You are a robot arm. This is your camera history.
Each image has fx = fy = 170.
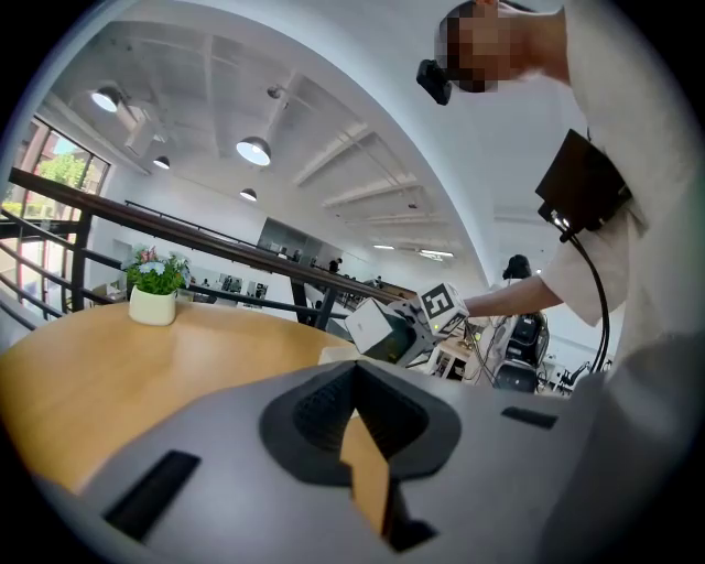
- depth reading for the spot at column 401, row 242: 18ft
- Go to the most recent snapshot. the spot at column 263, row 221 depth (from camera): 15ft
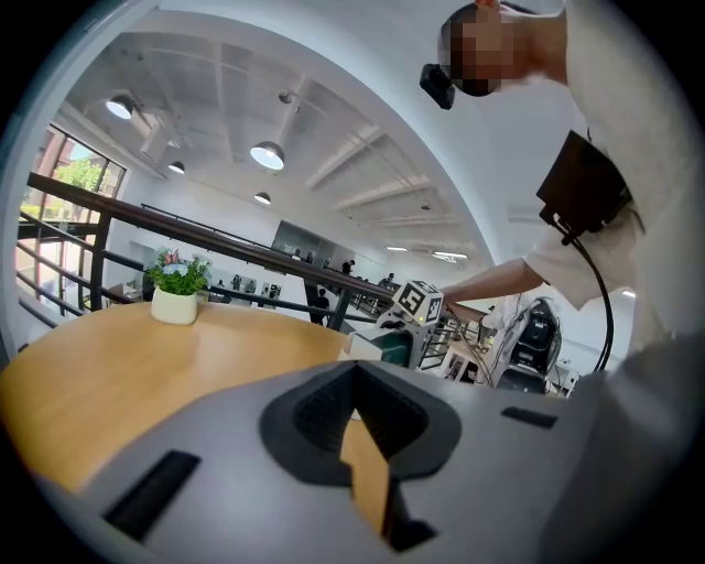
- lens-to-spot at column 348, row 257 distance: 20ft
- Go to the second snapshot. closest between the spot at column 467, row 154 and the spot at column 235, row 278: the spot at column 467, row 154
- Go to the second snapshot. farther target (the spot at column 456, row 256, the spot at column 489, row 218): the spot at column 456, row 256
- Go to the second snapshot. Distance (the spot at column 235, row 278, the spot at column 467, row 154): 20ft
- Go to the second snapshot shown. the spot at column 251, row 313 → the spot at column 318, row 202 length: 18ft
